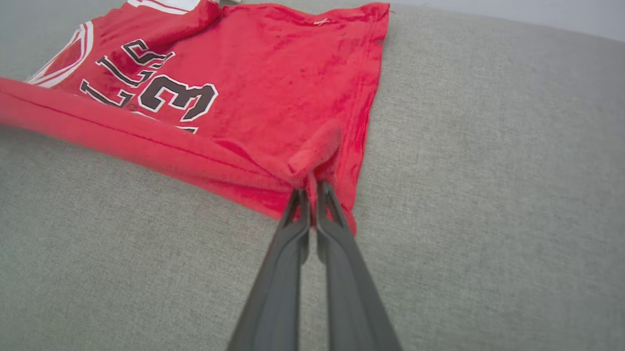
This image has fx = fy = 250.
Q: Is the camera more than 30 cm away from pixel column 387, row 274?
A: No.
Q: Order pixel column 443, row 335 and pixel column 194, row 231 by distance to the camera: which is closest?
A: pixel column 443, row 335
Q: Which object lies further away from the lens, pixel column 189, row 268 or pixel column 145, row 70?
A: pixel column 145, row 70
Q: What's the length of the vector from pixel column 194, row 231 to pixel column 387, row 274, in centimetres? Just the number.
A: 14.5
Q: So how far away from us is pixel column 382, row 261 in this picture, in centimetres? Just the number.
A: 17.2
